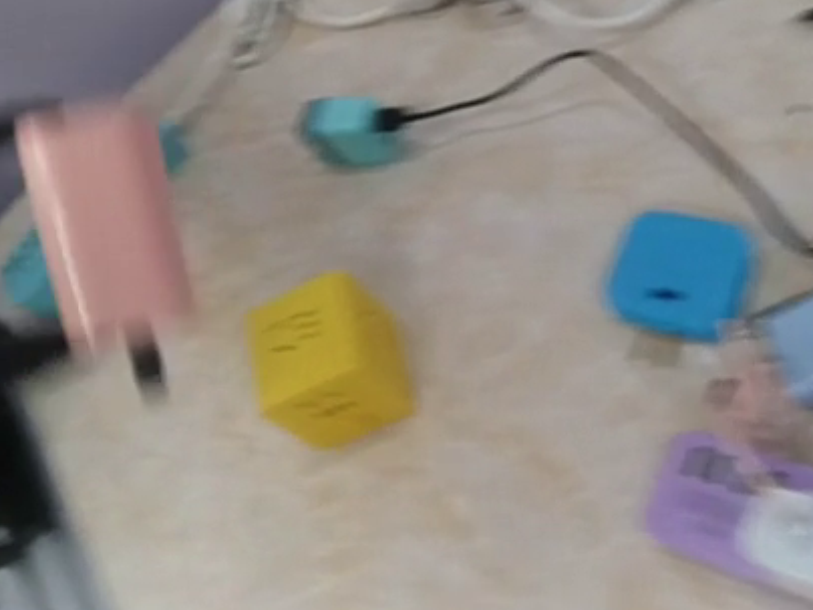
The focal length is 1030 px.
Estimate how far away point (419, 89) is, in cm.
63.0
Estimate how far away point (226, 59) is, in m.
0.71
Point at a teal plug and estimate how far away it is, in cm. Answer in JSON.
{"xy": [25, 276], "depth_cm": 64.7}
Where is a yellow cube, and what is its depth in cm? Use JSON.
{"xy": [333, 383], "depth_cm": 46.8}
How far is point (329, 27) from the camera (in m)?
0.70
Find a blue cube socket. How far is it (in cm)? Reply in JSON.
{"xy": [683, 268], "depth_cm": 47.0}
